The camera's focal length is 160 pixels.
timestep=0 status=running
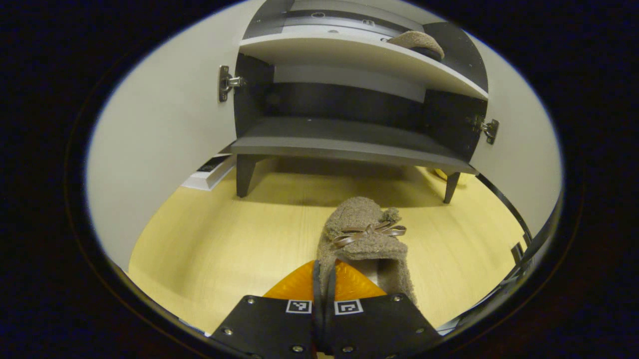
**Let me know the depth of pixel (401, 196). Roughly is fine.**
29 centimeters

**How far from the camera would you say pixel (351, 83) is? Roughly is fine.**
28 centimeters

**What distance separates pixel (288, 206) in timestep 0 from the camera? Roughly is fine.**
25 centimeters

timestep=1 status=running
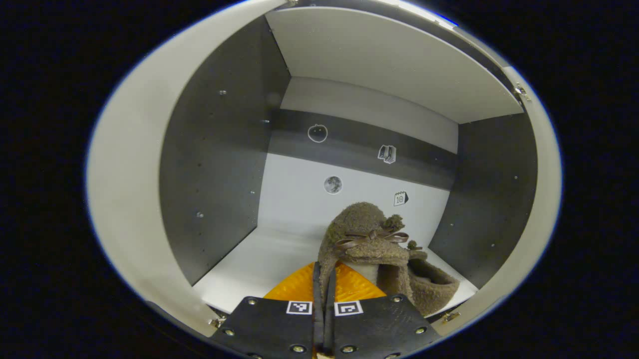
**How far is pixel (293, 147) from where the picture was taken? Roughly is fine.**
34 centimeters

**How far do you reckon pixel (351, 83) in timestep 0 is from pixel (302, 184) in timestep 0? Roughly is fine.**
27 centimeters

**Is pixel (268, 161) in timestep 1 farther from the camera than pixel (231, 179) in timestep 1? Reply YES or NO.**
YES

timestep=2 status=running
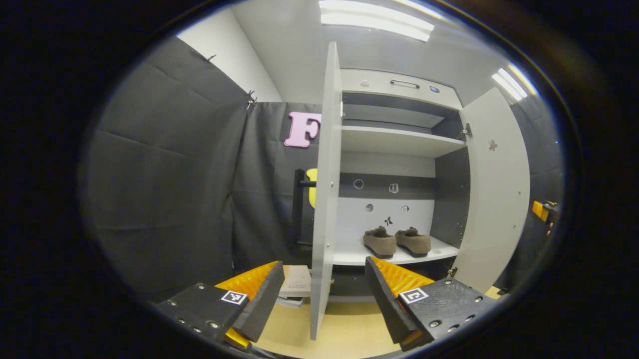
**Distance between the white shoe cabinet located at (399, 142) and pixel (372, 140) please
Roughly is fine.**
11 centimeters

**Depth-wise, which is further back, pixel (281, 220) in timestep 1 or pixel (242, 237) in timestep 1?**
pixel (281, 220) in timestep 1

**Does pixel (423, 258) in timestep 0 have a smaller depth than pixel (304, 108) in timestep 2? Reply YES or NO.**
YES

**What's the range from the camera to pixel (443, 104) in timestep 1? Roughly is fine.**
23 centimeters

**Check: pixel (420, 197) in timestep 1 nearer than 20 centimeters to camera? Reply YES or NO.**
NO

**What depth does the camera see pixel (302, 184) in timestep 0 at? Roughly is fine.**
30 centimeters

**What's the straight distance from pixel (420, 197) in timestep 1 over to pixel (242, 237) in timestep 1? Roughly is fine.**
43 centimeters

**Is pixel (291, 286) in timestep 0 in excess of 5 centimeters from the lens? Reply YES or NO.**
YES

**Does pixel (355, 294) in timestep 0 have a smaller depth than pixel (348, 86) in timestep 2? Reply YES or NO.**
YES

